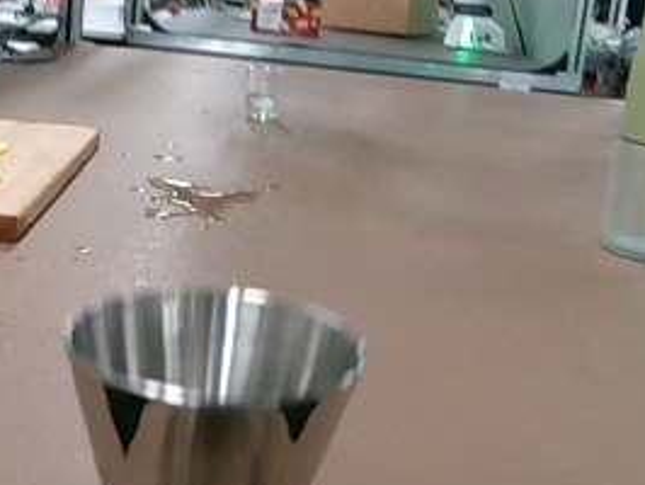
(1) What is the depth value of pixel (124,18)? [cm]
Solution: 236.8 centimetres
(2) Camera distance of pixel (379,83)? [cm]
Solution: 169.4 centimetres
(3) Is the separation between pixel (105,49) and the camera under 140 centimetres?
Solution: no
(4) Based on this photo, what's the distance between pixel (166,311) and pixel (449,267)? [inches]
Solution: 18.6 inches
